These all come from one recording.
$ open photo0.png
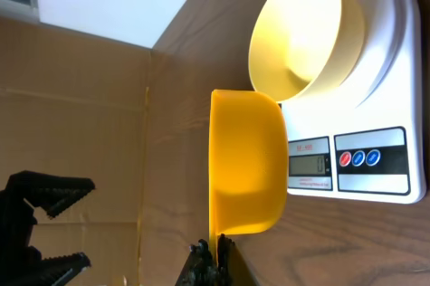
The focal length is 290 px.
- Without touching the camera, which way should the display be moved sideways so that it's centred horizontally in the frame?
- Left.
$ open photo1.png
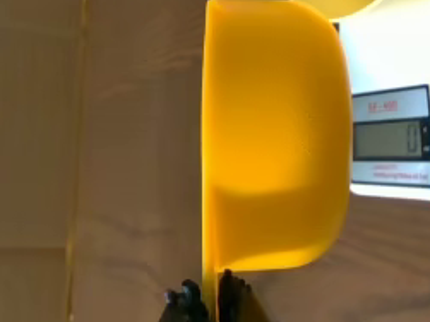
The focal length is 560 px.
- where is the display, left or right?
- Right.
